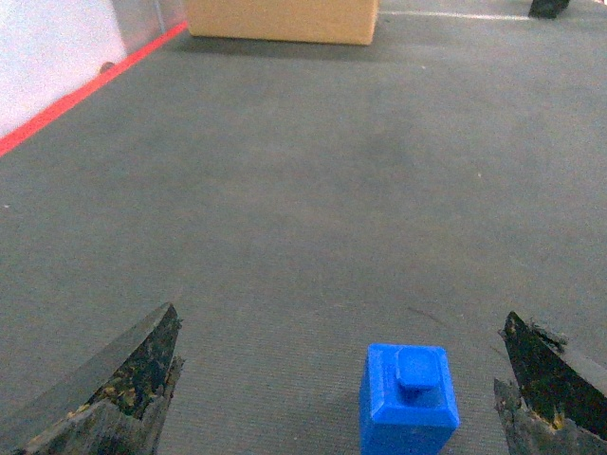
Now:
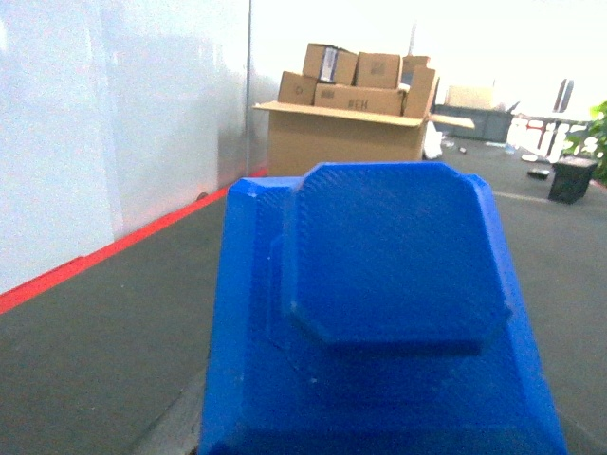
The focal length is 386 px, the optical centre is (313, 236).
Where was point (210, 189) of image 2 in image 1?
[115, 57]
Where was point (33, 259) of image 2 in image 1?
out of view
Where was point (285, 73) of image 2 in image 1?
out of view
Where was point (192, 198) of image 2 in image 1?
[92, 71]
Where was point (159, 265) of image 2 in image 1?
[58, 168]
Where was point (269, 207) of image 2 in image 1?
moved
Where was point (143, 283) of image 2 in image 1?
[38, 196]
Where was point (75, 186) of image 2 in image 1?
out of view
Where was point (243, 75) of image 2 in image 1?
out of view
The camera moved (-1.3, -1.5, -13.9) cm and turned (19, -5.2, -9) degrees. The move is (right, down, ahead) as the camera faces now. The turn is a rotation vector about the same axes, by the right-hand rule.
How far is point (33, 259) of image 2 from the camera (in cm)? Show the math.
Same point in image 1: out of view, so can't triangulate
Estimated depth ~ 62.9 cm
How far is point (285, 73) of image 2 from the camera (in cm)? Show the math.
Same point in image 1: out of view, so can't triangulate
Estimated depth ~ 117.5 cm
